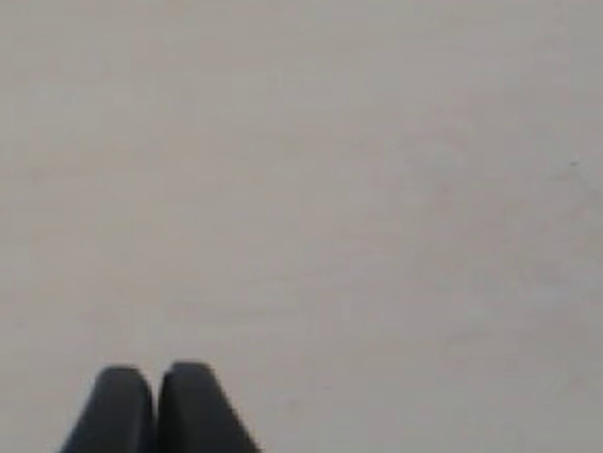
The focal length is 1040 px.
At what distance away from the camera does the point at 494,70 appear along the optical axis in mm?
522

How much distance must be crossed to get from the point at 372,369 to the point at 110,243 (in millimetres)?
123

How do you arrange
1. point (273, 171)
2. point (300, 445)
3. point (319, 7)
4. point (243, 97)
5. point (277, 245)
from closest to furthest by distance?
1. point (300, 445)
2. point (277, 245)
3. point (273, 171)
4. point (243, 97)
5. point (319, 7)

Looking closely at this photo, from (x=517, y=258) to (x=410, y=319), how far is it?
0.179ft

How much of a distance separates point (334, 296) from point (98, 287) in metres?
0.09

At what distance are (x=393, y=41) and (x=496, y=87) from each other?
66 mm

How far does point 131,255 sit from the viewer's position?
0.42 meters

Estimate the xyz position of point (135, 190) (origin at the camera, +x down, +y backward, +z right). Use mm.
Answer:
(-16, -451, -72)

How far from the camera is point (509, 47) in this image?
0.54 m

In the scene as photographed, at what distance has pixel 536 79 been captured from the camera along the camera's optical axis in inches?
20.24

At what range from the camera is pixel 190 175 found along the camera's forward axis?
0.46m

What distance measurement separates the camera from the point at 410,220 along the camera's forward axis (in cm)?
43.2

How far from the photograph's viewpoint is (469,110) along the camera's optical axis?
0.49 metres

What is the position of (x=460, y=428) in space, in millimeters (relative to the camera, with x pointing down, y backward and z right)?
(64, -348, 50)

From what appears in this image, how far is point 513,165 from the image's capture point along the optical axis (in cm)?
45.9

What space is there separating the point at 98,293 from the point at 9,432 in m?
0.07

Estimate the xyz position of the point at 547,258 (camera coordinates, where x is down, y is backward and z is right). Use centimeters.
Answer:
(1.1, -41.2, 9.2)

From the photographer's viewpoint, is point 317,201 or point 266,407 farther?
point 317,201

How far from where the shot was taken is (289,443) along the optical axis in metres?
0.34

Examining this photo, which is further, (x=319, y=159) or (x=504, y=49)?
(x=504, y=49)

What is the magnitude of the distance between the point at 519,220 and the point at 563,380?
8.6cm

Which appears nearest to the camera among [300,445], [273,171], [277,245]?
[300,445]

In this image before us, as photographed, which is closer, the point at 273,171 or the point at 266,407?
the point at 266,407
